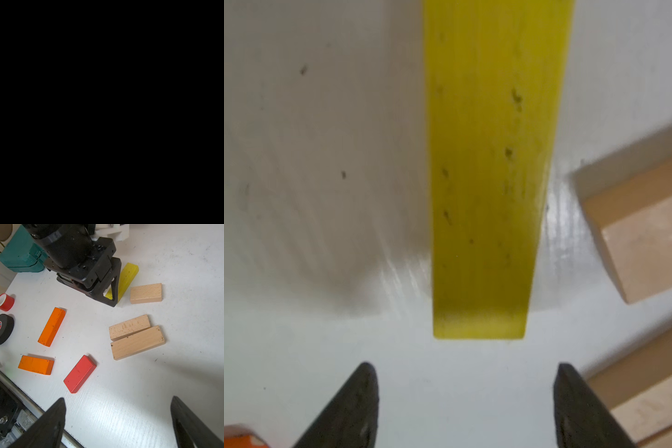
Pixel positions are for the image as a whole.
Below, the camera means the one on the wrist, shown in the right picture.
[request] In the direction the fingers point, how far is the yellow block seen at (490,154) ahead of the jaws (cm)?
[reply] 0.5 cm.
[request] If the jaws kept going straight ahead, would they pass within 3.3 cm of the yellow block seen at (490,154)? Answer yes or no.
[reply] No.
